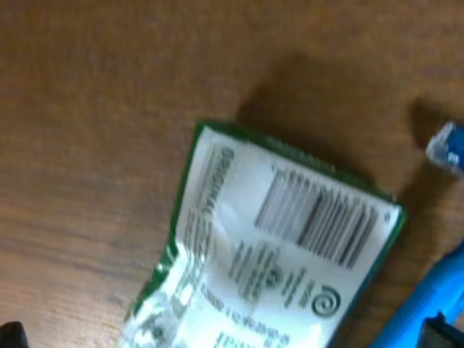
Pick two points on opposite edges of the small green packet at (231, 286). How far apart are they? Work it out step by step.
Physical span ≈ 4.9 cm
Endpoints: (163, 254), (332, 335)
Span in the image = √((332 - 163)² + (335 - 254)²) = 187 px
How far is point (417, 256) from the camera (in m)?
0.122
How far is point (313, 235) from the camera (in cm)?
10.0
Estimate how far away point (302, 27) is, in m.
0.123
